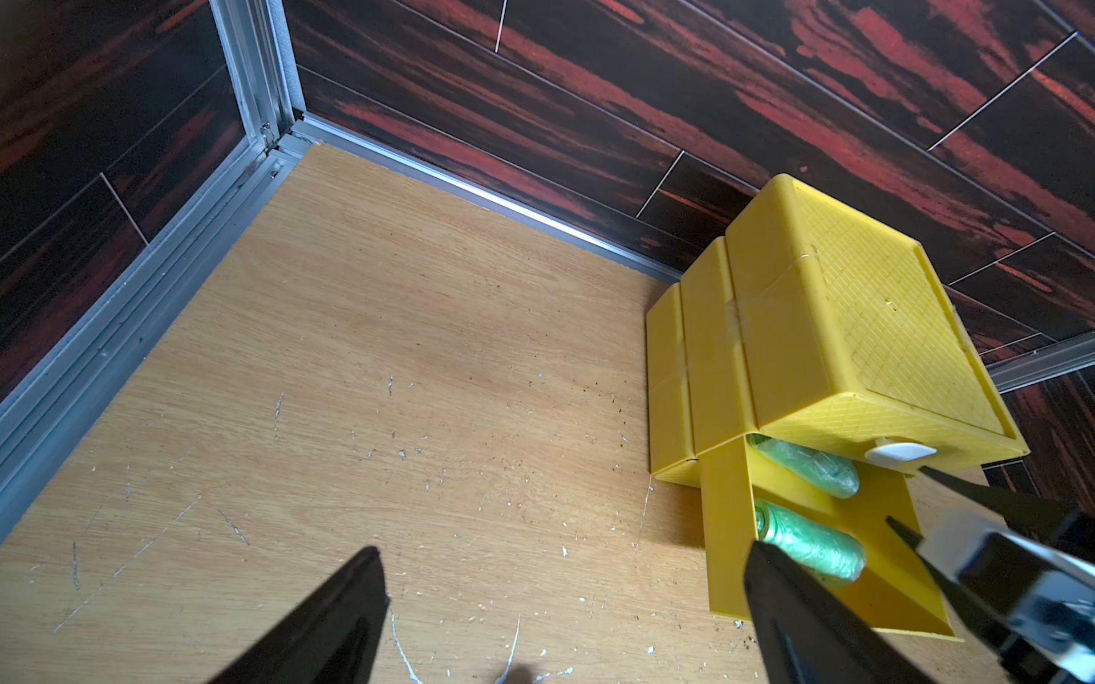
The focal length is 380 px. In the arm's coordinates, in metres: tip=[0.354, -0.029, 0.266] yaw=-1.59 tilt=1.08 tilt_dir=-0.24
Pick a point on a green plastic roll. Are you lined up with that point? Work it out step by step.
Green plastic roll: pixel (830, 552)
Where the gripper would land, going straight down: (434, 594)
Offset right in the picture ≈ 0.293 m
Offset up in the picture ≈ 0.028 m
Picture right, in the arm's axes = (cos(yaw), sin(yaw)) = (cos(-1.59), sin(-1.59)) = (-0.019, -1.000)
Picture up, in the arm's axes = (-sin(yaw), cos(yaw)) = (1.000, -0.019)
Move = offset right · picture right + offset up · picture up = 0.293 · (-0.019, -1.000) + 0.028 · (1.000, -0.019) = (0.022, -0.294) m
Goal = tip + move = (0.354, -0.029) + (0.022, -0.294) = (0.376, -0.323) m
Distance to move = √(0.022² + (-0.294)²) = 0.295 m
Lined up (within 0.02 m)? 0.295 ≥ 0.02, so no
